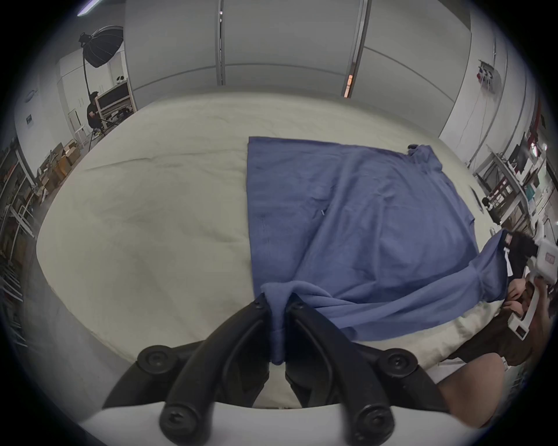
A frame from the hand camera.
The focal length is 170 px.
Looking at this photo, is pixel x=278, y=184 farther from the camera than pixel x=289, y=97? Yes or no? -> no
Find the distance between pixel x=182, y=182 and pixel x=328, y=274. In m, please. Leave out the unit. -> 0.253
Am I right that pixel x=182, y=182 is closer to the camera than pixel x=402, y=135, or not? Yes or no? -> yes
What's the camera's distance to pixel x=155, y=159? In m, please. Leave out the unit. -> 0.266
